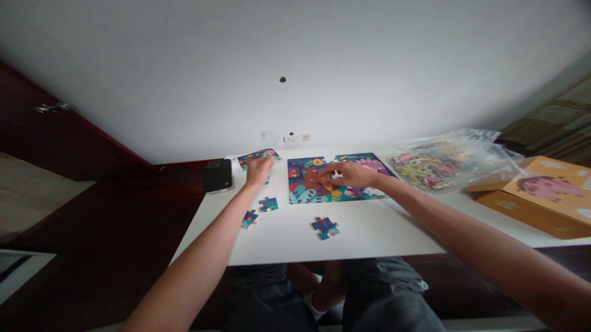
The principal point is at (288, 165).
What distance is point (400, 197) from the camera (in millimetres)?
294

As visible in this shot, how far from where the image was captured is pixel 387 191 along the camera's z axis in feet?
1.002

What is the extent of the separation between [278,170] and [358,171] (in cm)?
24.9

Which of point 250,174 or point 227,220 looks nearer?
point 227,220

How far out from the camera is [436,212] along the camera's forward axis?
0.257 metres

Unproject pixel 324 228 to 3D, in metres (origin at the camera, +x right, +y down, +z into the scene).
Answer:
(0.079, 0.182, 0.311)

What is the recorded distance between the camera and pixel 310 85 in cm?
116.5

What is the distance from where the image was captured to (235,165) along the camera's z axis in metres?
0.527

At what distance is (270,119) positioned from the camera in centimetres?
131.2

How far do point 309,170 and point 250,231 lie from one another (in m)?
0.273

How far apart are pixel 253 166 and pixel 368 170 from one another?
0.909ft

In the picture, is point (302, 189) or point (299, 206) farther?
point (302, 189)

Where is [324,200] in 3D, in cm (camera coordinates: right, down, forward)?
(9.5, 11.9, 36.8)

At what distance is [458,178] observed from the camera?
343 millimetres

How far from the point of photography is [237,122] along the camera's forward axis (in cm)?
141.7

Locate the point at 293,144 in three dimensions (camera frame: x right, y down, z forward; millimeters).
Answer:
(62, -279, 1446)

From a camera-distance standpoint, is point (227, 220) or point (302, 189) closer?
point (227, 220)

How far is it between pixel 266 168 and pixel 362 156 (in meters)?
0.349

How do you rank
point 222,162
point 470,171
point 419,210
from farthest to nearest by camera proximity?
point 222,162
point 470,171
point 419,210

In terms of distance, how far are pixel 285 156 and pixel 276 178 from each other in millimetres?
1110

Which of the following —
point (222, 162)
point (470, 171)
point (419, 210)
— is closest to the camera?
point (419, 210)

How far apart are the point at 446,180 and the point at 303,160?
1.274ft

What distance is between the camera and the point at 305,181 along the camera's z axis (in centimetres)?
43.2
